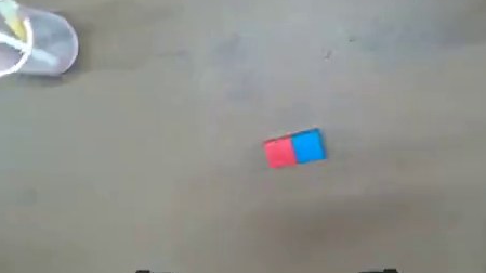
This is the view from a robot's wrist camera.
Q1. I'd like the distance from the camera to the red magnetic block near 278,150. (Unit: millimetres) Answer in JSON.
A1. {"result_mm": 526}

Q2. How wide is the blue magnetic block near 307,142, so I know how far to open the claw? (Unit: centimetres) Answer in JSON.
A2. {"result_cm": 3.4}

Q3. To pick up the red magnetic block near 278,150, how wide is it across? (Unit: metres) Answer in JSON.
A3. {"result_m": 0.034}

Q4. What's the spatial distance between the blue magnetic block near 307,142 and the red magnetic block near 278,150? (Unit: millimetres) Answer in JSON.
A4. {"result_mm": 38}

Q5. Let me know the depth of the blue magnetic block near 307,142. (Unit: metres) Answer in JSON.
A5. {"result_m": 0.521}

